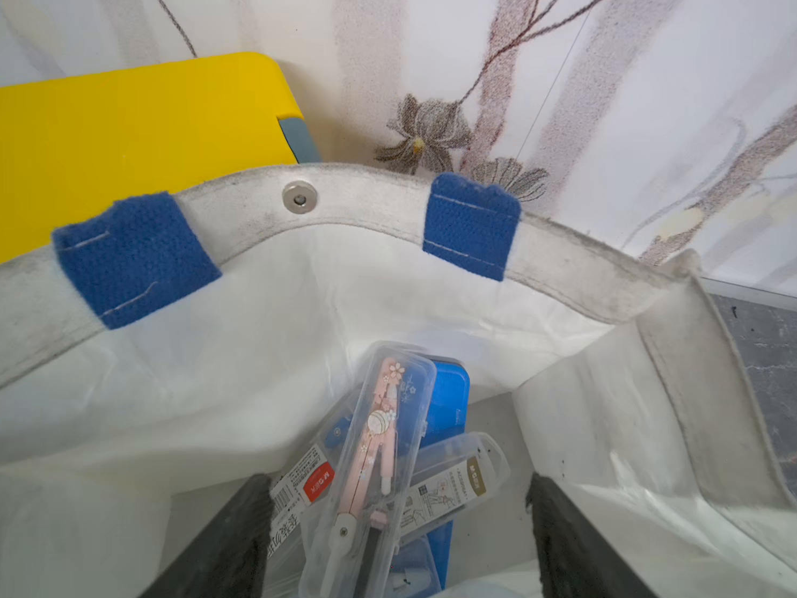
In the left-right direction, the canvas bag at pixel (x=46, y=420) is displaced from the claw by 117 millimetres left.
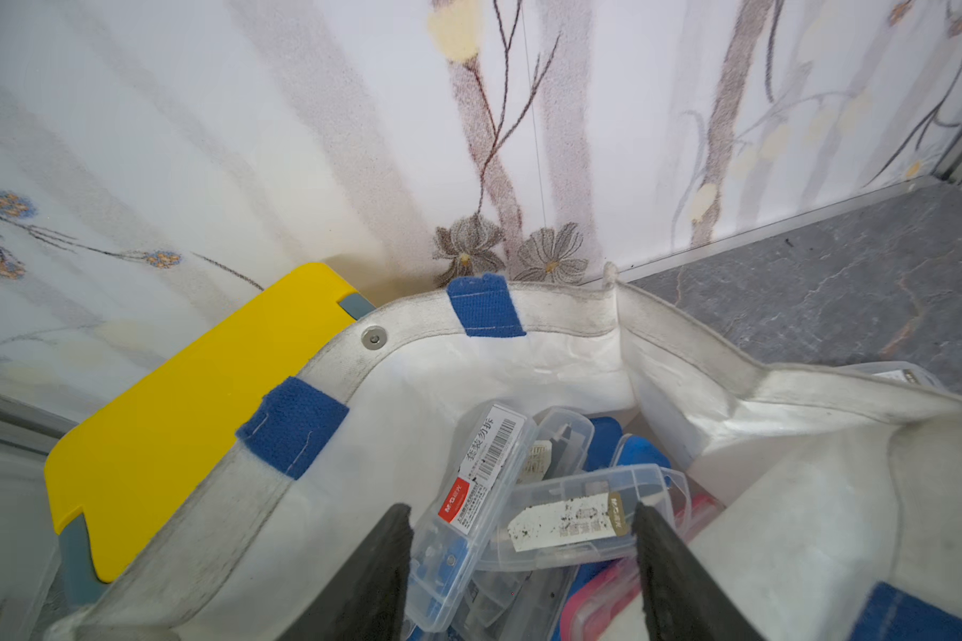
In the left-right direction, the canvas bag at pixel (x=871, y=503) is displaced from the claw by 135 millimetres right.
